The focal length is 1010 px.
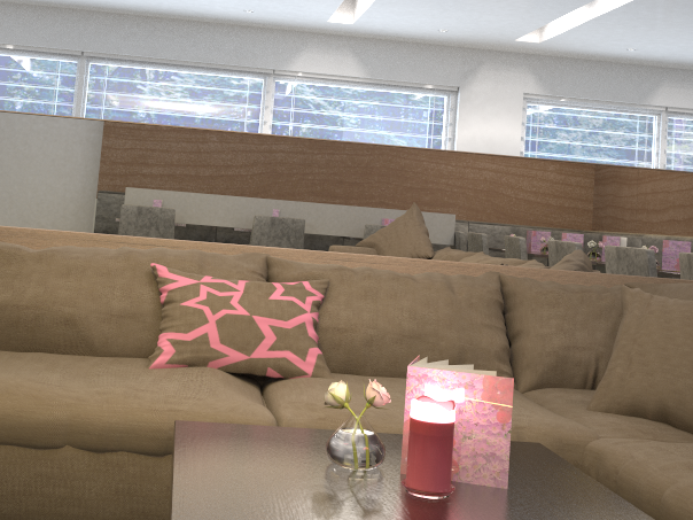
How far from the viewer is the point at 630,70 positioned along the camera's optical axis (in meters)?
9.85

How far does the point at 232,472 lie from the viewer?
4.91ft

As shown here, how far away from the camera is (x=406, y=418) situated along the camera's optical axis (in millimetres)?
1582

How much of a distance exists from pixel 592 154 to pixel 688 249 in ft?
23.3

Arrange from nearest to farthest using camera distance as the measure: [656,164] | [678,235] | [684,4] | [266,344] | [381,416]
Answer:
[381,416]
[266,344]
[678,235]
[684,4]
[656,164]

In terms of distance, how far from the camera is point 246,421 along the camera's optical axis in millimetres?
2066

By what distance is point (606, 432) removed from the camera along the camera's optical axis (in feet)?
7.37

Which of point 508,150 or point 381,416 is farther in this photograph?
point 508,150

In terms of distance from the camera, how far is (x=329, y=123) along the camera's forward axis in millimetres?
9576

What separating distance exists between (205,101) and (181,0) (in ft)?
4.28

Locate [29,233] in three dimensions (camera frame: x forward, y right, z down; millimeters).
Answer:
(2801, -884, -71)

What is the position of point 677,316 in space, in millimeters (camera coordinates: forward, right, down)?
(2389, 748, 122)

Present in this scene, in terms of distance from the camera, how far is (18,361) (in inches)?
93.1

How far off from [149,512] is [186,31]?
25.1ft

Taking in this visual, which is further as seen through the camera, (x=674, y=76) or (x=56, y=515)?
(x=674, y=76)

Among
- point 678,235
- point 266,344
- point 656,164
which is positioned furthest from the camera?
point 656,164

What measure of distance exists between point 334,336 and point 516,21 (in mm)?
6171

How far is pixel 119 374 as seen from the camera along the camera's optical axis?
232cm

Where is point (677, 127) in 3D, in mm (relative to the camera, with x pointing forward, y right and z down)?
(10126, 3263, -1308)

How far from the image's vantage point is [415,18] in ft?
27.5

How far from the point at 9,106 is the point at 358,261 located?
7.04 meters

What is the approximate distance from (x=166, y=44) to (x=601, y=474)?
7.74 meters

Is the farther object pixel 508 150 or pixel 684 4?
pixel 508 150
